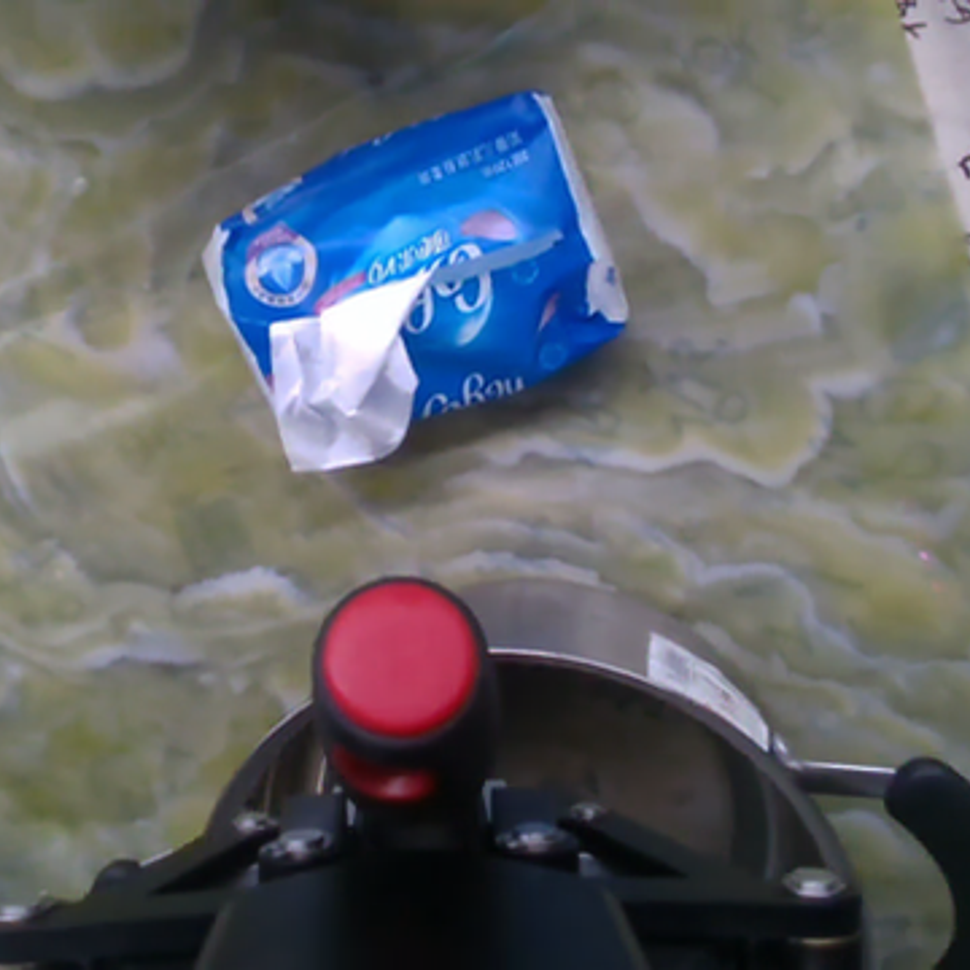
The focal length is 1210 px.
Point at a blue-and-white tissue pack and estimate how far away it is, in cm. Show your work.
Location: (416, 284)
Opposite edges: (248, 356), (589, 202)
Apparent size = sqrt((589 - 248)^2 + (356 - 202)^2) = 374 px
Real size: about 14.2 cm
Depth = focal length * real size / apparent size = 1210 * 14.2 / 374 = 45.9 cm
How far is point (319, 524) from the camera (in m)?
0.534
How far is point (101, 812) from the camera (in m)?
0.591
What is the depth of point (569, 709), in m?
0.532
